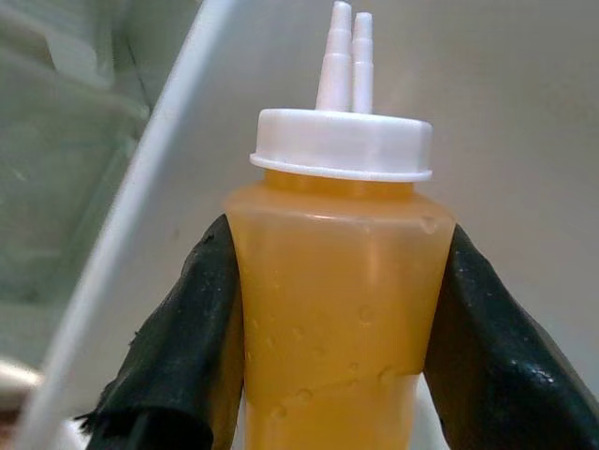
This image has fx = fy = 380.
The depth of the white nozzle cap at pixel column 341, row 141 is 6.6 centimeters.
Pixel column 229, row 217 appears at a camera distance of 7.1 centimeters.
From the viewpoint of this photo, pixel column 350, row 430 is 7.3 centimeters away.
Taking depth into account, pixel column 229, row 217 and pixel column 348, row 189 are 2.3 centimeters apart.
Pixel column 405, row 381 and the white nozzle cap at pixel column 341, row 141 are 4.9 centimeters apart.
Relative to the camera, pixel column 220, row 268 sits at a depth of 6.7 centimeters.
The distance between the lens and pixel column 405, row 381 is 7.4 centimeters.
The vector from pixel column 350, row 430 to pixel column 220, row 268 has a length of 4.1 centimeters.
